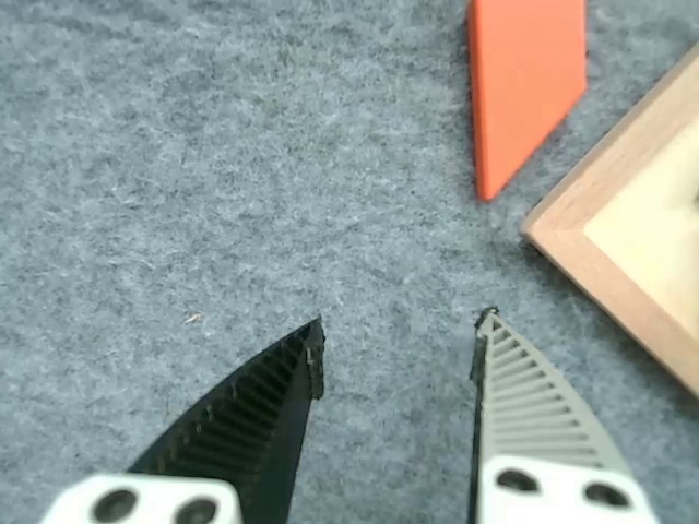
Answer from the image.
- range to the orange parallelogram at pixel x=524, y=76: 4.6 inches.
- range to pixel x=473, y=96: 4.7 inches.
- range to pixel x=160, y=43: 5.0 inches.
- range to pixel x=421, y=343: 5.5 inches.
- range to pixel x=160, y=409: 5.8 inches.
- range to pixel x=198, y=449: 3.4 inches.
